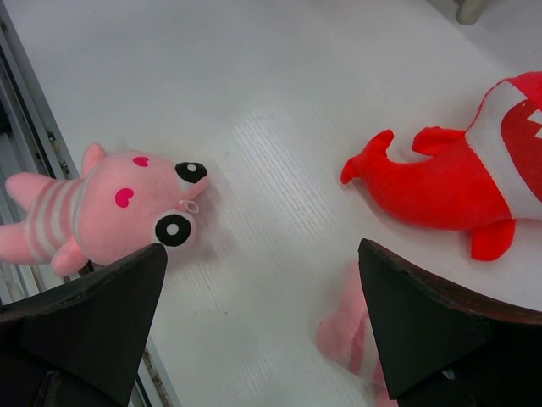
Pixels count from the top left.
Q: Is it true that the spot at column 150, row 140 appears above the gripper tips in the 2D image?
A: Yes.
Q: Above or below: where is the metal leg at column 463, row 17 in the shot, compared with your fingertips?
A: In the shot, the metal leg at column 463, row 17 is above the fingertips.
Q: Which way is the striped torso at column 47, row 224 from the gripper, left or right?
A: I'm going with left.
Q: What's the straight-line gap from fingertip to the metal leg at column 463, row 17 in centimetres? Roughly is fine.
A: 37 centimeters.
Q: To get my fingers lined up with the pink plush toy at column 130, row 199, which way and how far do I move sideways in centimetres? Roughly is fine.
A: That's 11 centimeters left.
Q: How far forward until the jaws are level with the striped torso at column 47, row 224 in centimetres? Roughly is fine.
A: Around 10 centimeters to go.
